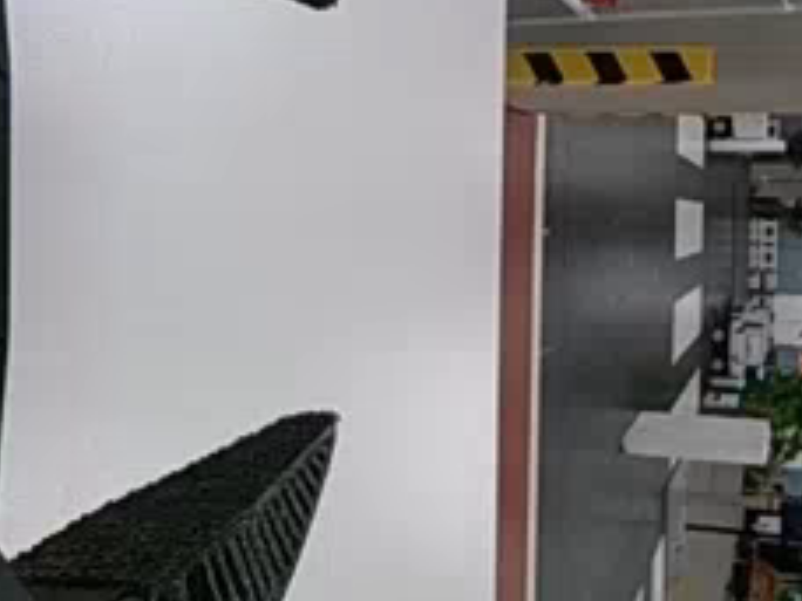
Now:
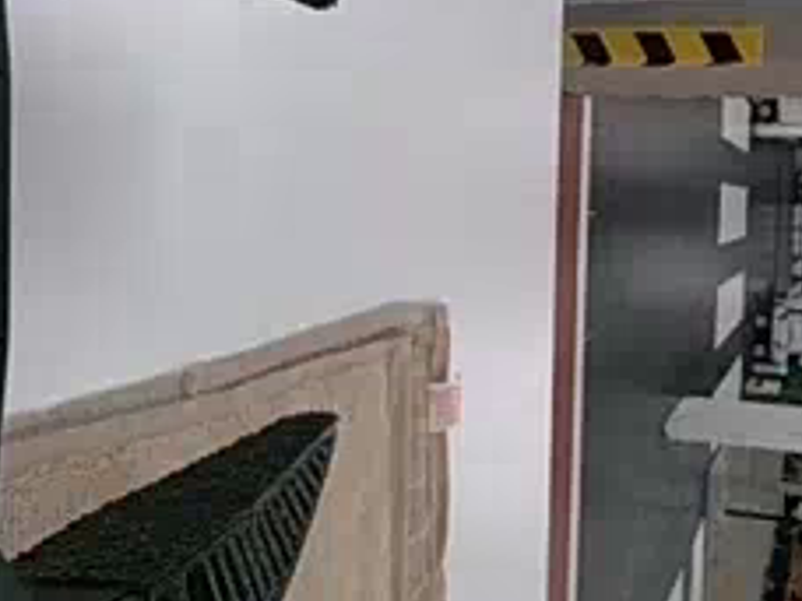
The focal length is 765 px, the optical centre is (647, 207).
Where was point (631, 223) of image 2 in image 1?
[587, 239]
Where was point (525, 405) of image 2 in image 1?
[472, 420]
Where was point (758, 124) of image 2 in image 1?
[712, 140]
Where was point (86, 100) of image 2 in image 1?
[46, 139]
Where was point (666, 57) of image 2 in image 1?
[618, 76]
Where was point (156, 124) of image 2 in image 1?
[112, 160]
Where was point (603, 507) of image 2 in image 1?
[561, 525]
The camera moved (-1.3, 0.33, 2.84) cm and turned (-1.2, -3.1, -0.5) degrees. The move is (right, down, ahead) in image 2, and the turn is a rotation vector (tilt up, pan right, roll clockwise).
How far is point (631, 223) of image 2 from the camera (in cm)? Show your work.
In image 1: (587, 239)
Lens distortion: small
Corrected for the turn = (587, 239) rotated by (1.2, 3.1, 0.5) degrees = (628, 223)
Disparity in x = 628 − 631 = -3 px, too small to triangulate
Depth ≈ 401.4 cm
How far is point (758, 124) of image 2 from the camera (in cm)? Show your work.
In image 1: (712, 140)
Lens distortion: small
Corrected for the turn = (712, 140) rotated by (1.2, 3.1, 0.5) degrees = (755, 124)
Disparity in x = 755 − 758 = -3 px, too small to triangulate
Depth ≈ 912.3 cm
